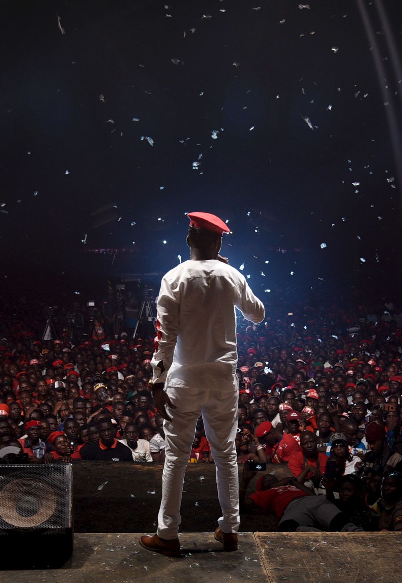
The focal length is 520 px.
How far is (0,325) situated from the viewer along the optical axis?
41.3ft

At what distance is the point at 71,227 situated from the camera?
86.3 ft

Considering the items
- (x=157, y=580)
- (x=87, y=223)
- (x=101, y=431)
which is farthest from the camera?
(x=87, y=223)

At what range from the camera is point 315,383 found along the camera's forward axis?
804 centimetres

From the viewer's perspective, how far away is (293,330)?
12.7 m

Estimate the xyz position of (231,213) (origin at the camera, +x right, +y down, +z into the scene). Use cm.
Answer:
(154, -392, 2600)

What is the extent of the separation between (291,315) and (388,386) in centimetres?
713

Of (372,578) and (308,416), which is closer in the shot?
(372,578)

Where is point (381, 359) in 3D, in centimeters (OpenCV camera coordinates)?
(333, 126, 954)

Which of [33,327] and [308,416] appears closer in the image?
[308,416]

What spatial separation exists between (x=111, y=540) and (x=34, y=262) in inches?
830

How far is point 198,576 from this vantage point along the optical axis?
219 cm

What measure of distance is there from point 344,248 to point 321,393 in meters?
15.1

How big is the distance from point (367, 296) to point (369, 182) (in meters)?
6.65

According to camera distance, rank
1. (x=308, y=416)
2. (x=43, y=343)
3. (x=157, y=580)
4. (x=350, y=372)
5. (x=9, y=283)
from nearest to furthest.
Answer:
1. (x=157, y=580)
2. (x=308, y=416)
3. (x=350, y=372)
4. (x=43, y=343)
5. (x=9, y=283)

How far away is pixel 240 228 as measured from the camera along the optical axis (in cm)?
2458

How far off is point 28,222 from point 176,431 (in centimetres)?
2514

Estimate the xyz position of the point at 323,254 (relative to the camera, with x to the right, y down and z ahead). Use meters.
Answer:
(5.10, -1.54, 21.47)

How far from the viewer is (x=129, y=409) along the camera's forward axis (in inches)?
256

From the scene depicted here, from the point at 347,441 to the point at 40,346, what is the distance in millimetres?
6875

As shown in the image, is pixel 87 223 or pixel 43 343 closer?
pixel 43 343

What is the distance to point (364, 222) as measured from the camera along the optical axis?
21703 mm

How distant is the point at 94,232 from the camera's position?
87.9 ft
